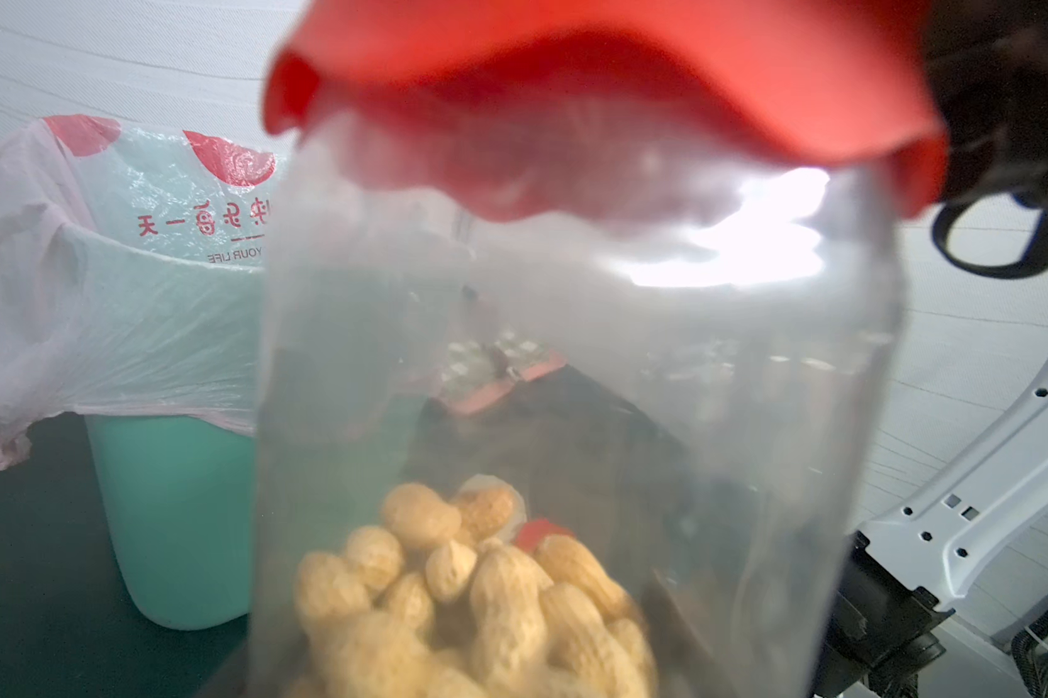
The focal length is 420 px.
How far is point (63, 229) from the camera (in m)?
0.15
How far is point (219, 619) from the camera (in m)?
0.28
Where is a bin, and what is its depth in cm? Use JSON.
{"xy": [179, 522], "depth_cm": 22.2}
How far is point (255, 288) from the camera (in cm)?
16.7
